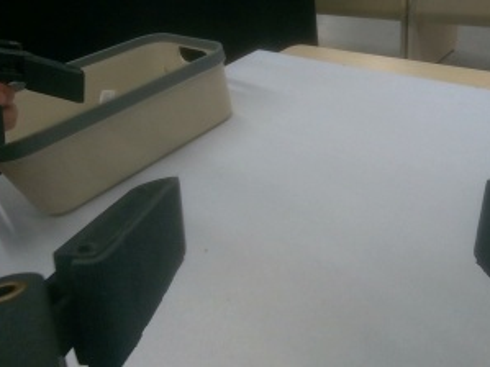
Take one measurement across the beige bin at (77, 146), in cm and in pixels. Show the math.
Real size ~ 24.7 cm
Edges: (5, 174), (222, 49)
Size in the image = sqrt((222 - 5)**2 + (174 - 49)**2) = 250 px
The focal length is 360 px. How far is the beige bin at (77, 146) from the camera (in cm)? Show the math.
Distance = focal length * real size / size in the image = 360 * 24.7 / 250 = 35.6 cm
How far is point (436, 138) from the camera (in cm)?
36.4
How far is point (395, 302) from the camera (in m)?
0.23
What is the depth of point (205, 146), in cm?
41.8
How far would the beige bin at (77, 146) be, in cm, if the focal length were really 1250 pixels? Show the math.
Distance = focal length * real size / size in the image = 1250 * 24.7 / 250 = 123.5 cm
